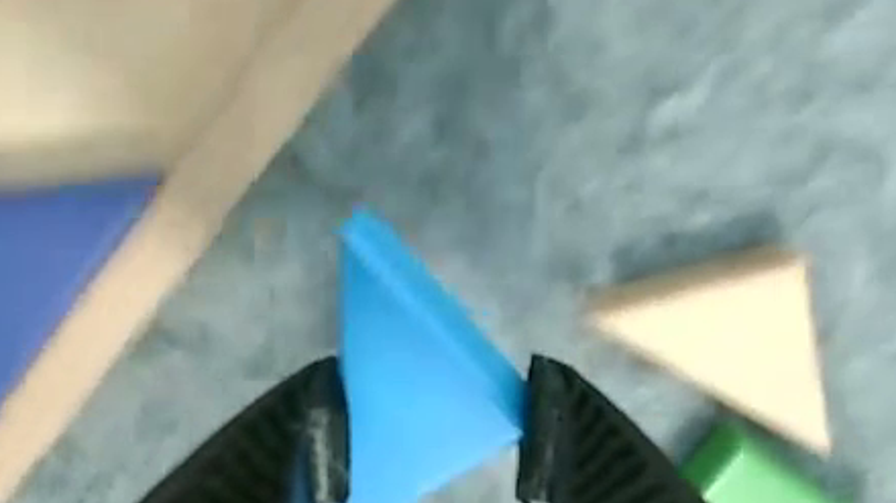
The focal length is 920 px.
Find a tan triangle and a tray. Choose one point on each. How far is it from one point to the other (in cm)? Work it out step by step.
Tan triangle: pixel (728, 341), depth ≈ 14.0 cm
Tray: pixel (306, 74), depth ≈ 12.6 cm
Difference across the image ≈ 7.3 cm
Depth difference = 14.0 - 12.6 = 1.4 cm
Total distance = √(difference across the image² + depth difference²) = √(7.3² + 1.4²) = 7.4 cm
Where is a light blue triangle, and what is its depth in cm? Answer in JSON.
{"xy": [408, 361], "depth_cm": 11.3}
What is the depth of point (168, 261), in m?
0.132
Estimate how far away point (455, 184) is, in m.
0.139
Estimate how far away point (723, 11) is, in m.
0.134
